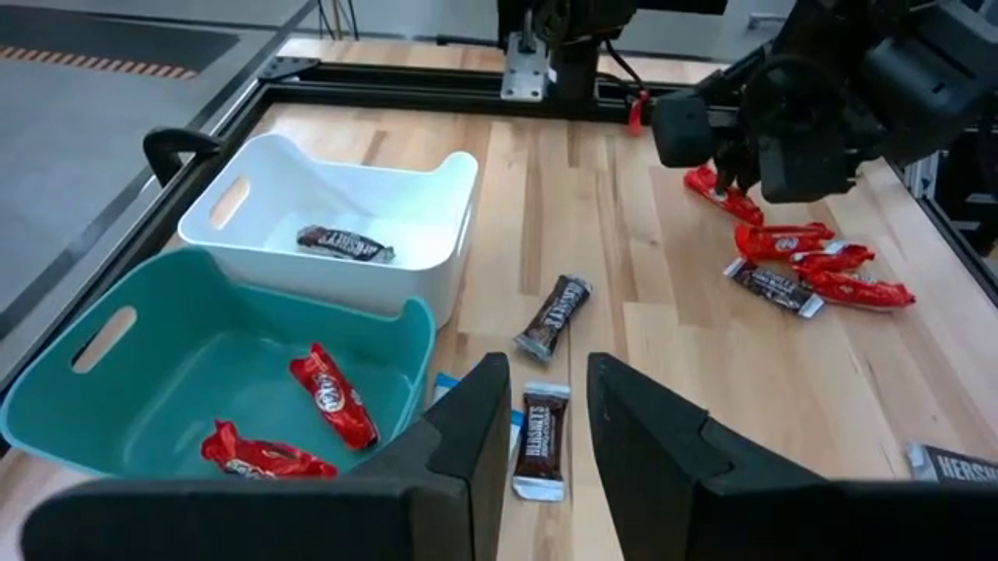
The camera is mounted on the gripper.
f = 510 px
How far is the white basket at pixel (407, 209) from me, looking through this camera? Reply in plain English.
About 0.455 metres.
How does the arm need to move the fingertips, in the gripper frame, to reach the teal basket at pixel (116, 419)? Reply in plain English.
0.254 metres left, 0.131 metres down and 0.169 metres forward, gripper frame.
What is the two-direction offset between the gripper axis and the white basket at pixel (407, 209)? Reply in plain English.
In the tool frame, pointing the fingers straight at the white basket at pixel (407, 209) calls for a shift of 0.098 metres left and 0.036 metres down.
